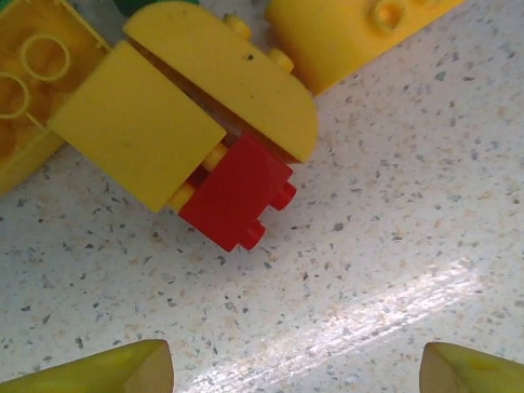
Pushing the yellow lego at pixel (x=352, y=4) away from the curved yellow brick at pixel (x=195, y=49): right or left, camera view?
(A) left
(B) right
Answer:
B
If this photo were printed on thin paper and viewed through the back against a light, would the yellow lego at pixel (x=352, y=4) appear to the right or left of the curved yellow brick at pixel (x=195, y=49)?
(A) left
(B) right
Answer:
A
